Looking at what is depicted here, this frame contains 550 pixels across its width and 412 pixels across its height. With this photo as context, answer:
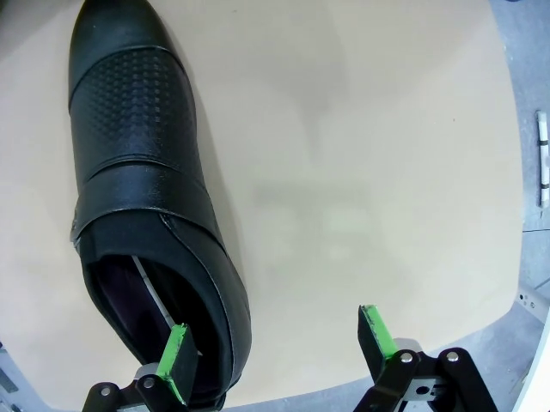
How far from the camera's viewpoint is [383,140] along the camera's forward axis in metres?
0.19

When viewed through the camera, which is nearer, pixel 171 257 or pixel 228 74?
pixel 171 257

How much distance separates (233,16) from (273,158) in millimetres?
99

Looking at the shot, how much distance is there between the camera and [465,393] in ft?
0.22

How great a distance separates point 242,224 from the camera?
0.720 feet

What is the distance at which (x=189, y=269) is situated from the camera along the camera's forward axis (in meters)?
0.13

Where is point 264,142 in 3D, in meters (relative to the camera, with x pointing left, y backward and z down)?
(0.003, -0.199, -0.048)

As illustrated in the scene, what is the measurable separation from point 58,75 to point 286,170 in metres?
0.20

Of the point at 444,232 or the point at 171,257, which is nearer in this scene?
the point at 171,257

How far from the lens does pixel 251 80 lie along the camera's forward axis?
18.7cm

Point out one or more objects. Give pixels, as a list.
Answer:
- shoe (146, 189)

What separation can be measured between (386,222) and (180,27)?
0.19m

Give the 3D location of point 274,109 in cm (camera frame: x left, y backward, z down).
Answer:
(-0.4, -19.1, -6.8)

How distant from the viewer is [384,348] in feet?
0.31

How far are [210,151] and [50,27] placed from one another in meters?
0.19

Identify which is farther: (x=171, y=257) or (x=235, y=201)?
(x=235, y=201)

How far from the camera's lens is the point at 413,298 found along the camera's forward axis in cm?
22.2

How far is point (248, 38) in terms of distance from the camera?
0.18 m
